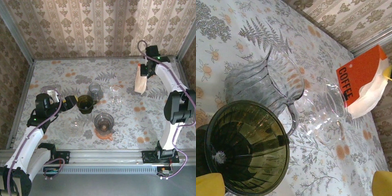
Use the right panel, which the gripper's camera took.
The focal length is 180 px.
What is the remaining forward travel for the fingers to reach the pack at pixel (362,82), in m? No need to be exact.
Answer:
Approx. 0.38 metres
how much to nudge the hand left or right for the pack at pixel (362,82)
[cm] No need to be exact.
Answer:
Right: 17 centimetres
